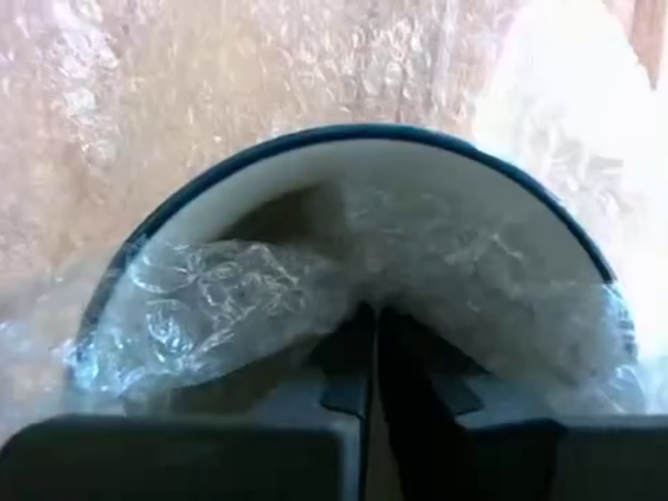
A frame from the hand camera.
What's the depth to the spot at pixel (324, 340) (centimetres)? 8.3 centimetres.
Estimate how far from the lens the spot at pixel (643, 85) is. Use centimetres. 15.0 centimetres.
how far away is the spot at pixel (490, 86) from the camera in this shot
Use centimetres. 14.5 centimetres.
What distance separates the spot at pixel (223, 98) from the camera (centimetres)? 13.9 centimetres.
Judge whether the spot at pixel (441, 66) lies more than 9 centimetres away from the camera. Yes.
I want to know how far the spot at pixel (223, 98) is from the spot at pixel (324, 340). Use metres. 0.090 metres.
